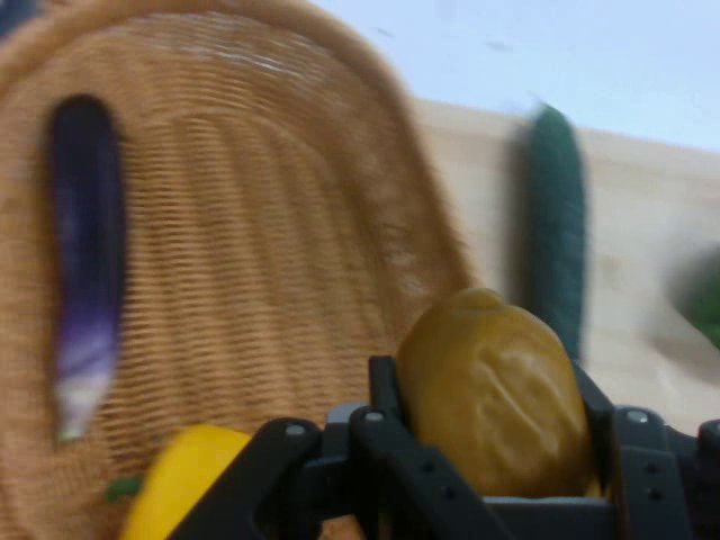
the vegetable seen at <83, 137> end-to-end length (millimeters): 181
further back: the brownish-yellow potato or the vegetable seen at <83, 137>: vegetable
